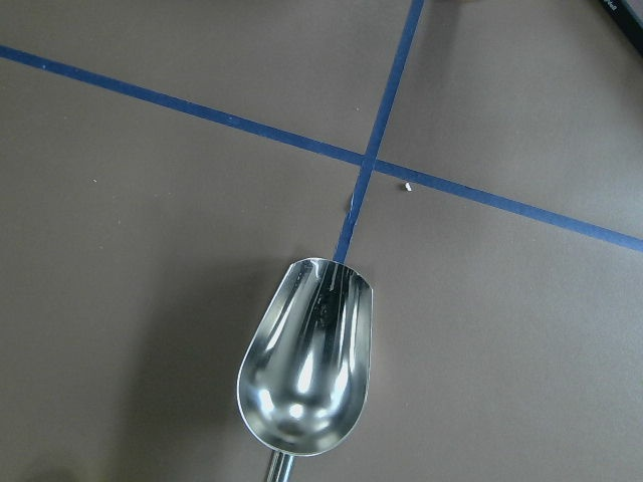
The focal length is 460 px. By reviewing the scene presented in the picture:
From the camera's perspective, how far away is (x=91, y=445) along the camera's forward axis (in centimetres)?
38.0

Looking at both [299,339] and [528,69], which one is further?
[528,69]

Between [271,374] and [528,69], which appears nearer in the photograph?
[271,374]

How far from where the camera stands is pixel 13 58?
1.294 feet

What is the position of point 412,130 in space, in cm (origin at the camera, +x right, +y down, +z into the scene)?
(7.7, -9.5, 40.1)

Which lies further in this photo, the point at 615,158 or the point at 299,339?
the point at 615,158

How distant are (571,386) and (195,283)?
330 mm

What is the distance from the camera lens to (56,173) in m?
0.391

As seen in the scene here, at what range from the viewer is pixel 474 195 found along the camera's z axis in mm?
400

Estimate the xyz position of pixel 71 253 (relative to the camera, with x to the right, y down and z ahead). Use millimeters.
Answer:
(-209, 12, 388)

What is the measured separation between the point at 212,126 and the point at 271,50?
8.3 cm

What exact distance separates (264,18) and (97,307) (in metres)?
0.284

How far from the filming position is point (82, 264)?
1.271 feet

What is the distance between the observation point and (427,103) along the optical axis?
1.320ft

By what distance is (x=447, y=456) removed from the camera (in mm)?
388

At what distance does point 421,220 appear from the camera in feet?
1.303

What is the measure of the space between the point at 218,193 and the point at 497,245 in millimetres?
242

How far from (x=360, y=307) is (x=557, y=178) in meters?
0.205

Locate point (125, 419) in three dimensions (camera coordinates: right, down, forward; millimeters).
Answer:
(-163, 148, 382)

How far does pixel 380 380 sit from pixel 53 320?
27.6 centimetres

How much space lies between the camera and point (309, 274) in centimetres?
38.1
